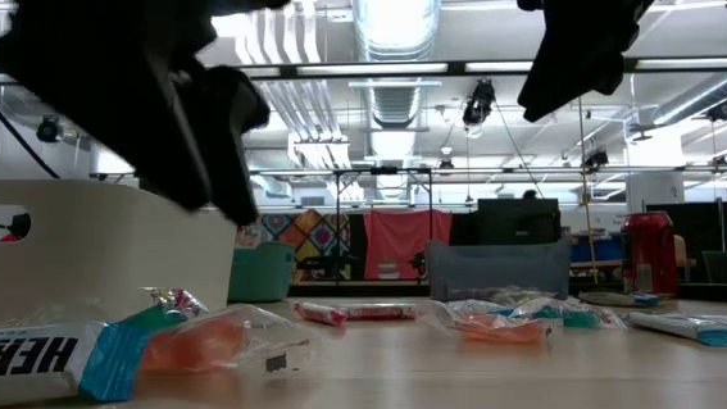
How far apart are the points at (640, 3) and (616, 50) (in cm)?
7.0
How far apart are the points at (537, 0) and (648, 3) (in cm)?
9.3
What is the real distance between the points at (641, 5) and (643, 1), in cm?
0.4
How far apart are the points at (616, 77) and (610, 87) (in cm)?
1.1
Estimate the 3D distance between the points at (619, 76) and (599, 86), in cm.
2.4
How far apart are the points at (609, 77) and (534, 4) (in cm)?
9.8
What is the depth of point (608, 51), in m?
0.387
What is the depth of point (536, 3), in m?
0.390
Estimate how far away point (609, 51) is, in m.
0.386
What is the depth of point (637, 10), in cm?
32.4
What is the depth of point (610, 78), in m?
0.385
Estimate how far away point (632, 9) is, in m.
0.320
